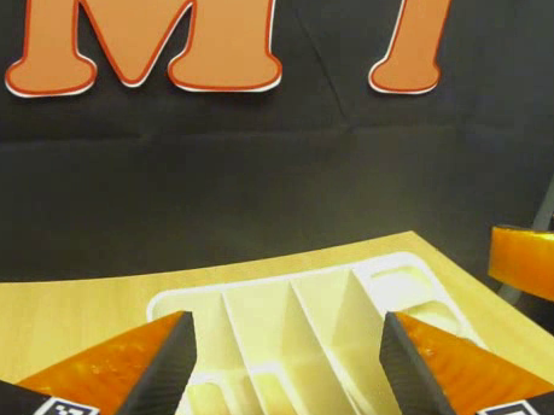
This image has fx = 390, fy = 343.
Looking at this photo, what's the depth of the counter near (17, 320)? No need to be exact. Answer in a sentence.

The camera's distance to the counter near (17, 320) comes out to 551 millimetres.

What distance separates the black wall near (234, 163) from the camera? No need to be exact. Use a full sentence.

From where the picture was taken, the black wall near (234, 163) is about 603 millimetres away.

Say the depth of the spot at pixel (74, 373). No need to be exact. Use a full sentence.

Along the camera's viewing axis, the spot at pixel (74, 373) is 94 millimetres out.

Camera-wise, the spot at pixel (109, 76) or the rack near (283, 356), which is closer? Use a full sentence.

Of the two, the spot at pixel (109, 76) and the rack near (283, 356), the one nearest the camera is the spot at pixel (109, 76).

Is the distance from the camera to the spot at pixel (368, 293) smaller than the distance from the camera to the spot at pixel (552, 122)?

yes

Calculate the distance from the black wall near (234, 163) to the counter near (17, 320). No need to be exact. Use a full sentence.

Measured point to point, the black wall near (234, 163) and the counter near (17, 320) are 509 millimetres apart.

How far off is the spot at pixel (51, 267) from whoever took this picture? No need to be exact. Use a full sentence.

The camera is separated from the spot at pixel (51, 267) by 625 millimetres.

